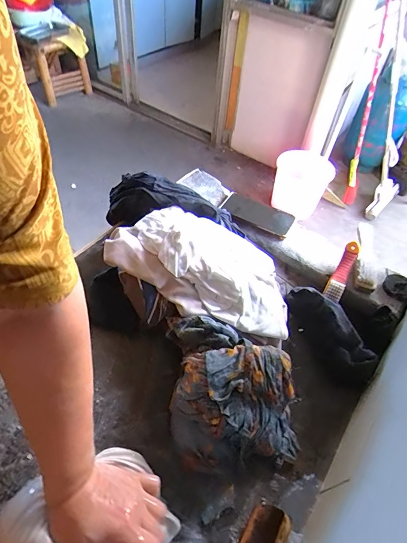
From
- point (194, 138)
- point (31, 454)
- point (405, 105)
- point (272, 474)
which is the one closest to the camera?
point (31, 454)

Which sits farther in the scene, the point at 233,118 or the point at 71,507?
the point at 233,118

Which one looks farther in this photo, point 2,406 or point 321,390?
point 321,390

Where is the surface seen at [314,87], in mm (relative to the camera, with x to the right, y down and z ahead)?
(532, -878, 1653)

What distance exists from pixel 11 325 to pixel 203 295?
10.53 inches

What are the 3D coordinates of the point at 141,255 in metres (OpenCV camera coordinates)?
(-0.092, -0.024, 0.512)

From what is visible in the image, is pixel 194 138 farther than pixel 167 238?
Yes

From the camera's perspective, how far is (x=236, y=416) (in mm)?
427

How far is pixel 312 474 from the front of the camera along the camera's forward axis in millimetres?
471

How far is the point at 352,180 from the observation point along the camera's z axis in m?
2.08

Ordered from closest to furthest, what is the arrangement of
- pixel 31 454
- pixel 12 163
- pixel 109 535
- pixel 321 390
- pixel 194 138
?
pixel 12 163 → pixel 109 535 → pixel 31 454 → pixel 321 390 → pixel 194 138

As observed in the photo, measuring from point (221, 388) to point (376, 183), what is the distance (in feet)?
7.53

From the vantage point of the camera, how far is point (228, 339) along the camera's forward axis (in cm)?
47.1

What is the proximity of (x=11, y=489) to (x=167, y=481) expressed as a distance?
178 millimetres

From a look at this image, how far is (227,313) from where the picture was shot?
0.50m

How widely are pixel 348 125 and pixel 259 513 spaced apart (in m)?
2.24

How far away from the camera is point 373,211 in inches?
83.18

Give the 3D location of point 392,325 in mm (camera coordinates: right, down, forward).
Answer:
(311, 89, 567)

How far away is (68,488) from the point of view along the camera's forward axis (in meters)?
0.34

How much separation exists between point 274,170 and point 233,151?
375 mm

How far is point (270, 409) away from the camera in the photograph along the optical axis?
449 mm

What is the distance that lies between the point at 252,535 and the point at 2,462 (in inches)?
12.13

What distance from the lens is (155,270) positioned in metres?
0.50
